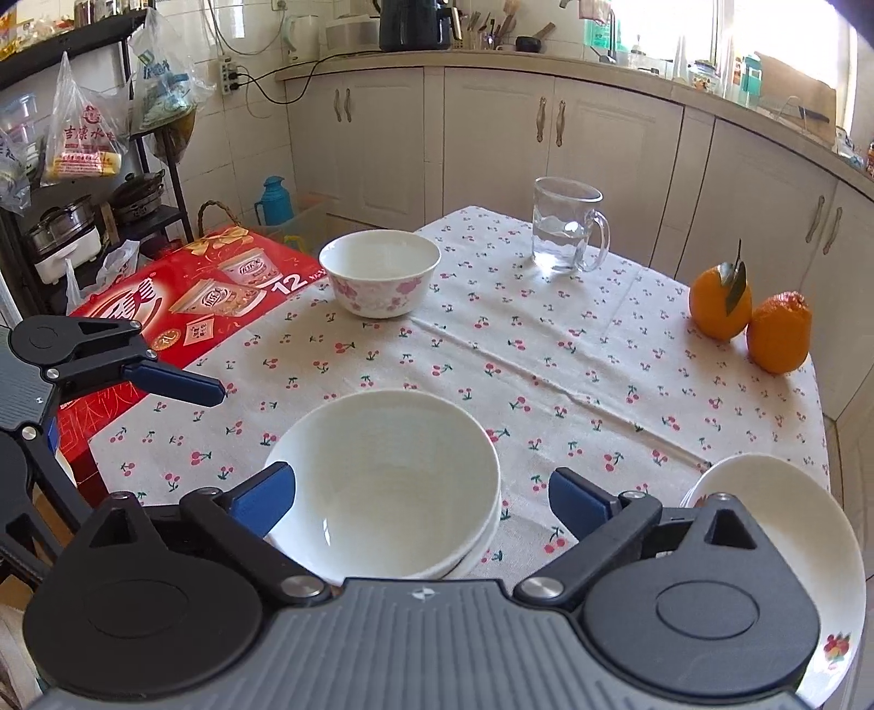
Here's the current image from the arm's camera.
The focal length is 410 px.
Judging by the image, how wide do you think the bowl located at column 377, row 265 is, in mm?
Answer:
Maybe 87 millimetres.
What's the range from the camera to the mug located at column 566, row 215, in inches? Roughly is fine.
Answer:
16 inches.
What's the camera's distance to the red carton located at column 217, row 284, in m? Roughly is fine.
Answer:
Depth: 0.49 metres.
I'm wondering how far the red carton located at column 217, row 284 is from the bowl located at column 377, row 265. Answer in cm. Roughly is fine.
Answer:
That's roughly 25 centimetres.
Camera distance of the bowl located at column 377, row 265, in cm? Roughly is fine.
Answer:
40 centimetres, roughly.
